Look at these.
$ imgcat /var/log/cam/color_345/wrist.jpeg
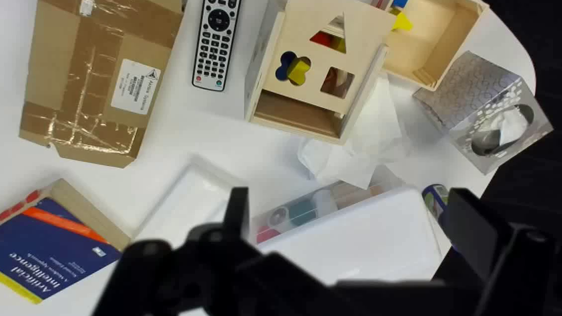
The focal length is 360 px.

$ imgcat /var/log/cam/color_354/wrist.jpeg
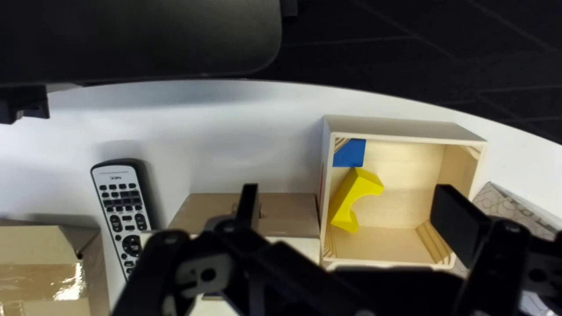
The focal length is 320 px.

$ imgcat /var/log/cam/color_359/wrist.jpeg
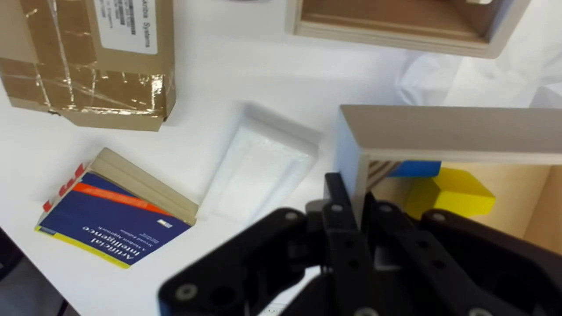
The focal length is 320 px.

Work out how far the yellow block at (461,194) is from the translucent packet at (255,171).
33.9 centimetres

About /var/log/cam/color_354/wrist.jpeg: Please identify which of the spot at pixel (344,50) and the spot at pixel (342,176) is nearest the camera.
The spot at pixel (342,176)

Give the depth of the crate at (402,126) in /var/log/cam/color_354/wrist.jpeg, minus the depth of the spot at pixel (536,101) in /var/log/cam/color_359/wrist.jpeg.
-5.4 centimetres

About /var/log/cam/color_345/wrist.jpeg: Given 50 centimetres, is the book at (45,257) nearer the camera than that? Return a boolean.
False

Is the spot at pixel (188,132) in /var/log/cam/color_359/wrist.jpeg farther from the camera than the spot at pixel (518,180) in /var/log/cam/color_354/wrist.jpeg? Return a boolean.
True

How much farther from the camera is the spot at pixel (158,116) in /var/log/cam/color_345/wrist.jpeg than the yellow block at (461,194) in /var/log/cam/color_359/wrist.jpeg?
43.5 centimetres

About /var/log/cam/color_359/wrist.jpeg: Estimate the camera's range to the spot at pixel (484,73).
33.4 centimetres

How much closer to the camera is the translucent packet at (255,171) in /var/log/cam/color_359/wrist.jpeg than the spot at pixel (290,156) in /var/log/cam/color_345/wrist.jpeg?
19.0 centimetres

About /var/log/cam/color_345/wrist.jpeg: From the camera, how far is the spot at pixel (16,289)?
72.5 centimetres

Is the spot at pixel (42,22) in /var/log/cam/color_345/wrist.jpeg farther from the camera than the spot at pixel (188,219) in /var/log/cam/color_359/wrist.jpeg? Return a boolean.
False

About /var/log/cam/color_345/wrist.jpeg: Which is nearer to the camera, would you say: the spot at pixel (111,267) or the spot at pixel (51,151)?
The spot at pixel (51,151)

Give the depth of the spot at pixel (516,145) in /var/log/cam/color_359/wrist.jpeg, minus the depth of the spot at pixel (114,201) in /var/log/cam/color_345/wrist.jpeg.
-55.4 centimetres

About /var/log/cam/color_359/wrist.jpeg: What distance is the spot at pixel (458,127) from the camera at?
14.7 centimetres

